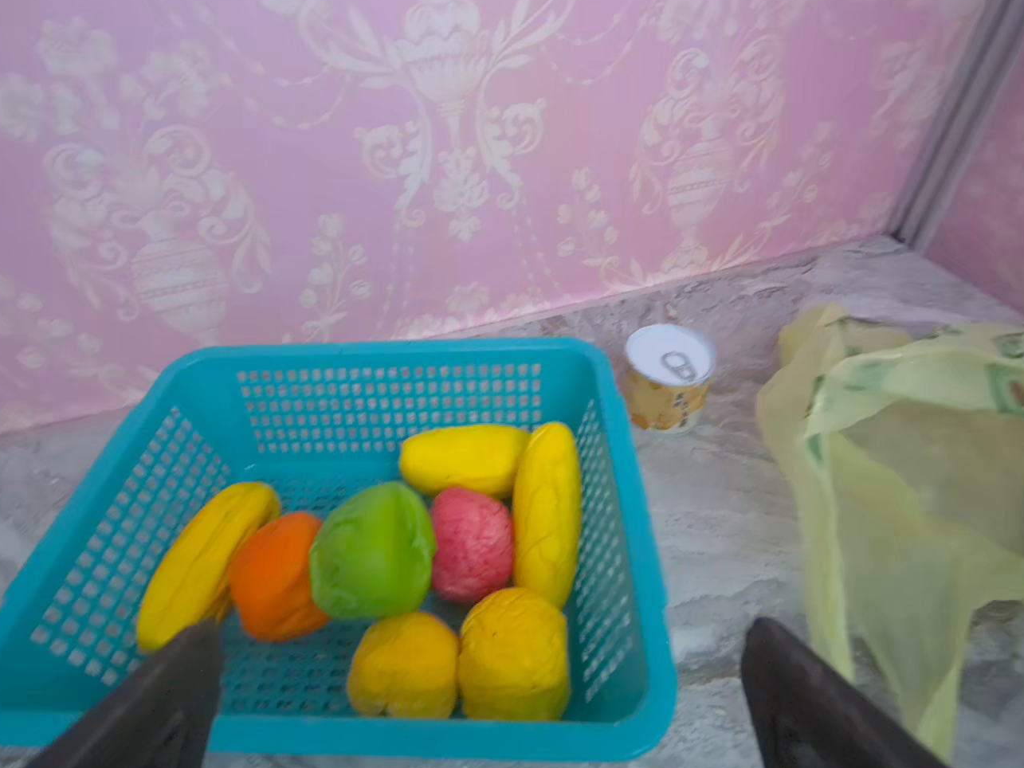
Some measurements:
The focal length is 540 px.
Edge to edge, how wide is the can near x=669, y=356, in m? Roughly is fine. 0.07m
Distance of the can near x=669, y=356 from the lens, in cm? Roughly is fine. 47cm
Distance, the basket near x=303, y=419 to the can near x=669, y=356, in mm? 321mm
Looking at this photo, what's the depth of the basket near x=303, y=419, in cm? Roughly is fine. 46cm
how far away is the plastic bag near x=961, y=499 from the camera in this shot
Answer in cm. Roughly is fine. 42cm
